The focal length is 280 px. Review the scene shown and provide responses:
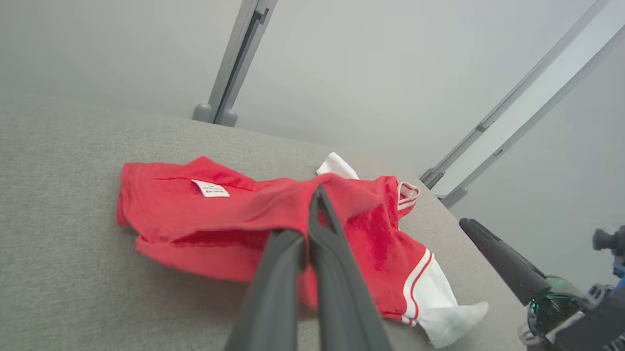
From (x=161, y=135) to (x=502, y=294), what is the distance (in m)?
0.585

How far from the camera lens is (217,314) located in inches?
8.50

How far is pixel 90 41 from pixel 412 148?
42.30 inches

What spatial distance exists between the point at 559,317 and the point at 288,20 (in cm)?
66.7

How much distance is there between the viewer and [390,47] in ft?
2.525

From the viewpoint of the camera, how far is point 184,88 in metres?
0.639

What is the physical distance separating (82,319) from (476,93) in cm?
124.4

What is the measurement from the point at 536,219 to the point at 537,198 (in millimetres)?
81

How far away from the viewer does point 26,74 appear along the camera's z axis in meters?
0.498

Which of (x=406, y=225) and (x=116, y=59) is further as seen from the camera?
(x=116, y=59)

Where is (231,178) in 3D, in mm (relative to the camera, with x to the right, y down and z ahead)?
(-87, 3, 296)

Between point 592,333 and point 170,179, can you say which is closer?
point 592,333

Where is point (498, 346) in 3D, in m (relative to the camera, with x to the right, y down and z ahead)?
(0.252, 0.232, 0.364)

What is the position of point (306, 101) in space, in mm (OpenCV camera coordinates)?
(-19, -215, 797)

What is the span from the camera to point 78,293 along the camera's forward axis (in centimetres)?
18.1

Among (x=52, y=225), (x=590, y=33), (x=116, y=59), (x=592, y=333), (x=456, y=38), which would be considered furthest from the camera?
(x=590, y=33)

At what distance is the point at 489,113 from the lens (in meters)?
1.181

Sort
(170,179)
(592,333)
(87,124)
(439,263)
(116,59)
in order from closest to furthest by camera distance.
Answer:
1. (592,333)
2. (170,179)
3. (87,124)
4. (439,263)
5. (116,59)

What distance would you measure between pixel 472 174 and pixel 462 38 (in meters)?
0.621

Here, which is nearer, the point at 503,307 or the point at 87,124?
the point at 87,124

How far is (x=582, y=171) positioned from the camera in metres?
0.923

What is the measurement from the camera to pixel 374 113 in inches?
36.64

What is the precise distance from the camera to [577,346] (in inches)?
7.08
